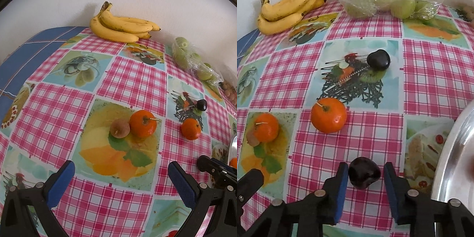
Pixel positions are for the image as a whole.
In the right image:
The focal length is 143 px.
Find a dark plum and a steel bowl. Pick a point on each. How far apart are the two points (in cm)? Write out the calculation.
Dark plum: at (364, 173), depth ≈ 11.9 cm
Steel bowl: at (470, 114), depth ≈ 10.7 cm
Difference across the image ≈ 11.2 cm
Depth difference = 11.9 - 10.7 = 1.2 cm
Distance = sqrt(difference across the image^2 + depth difference^2) = sqrt(11.2^2 + 1.2^2) = 11.3 cm
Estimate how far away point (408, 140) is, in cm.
14.1
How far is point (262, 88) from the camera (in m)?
0.199
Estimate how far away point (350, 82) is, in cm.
17.1
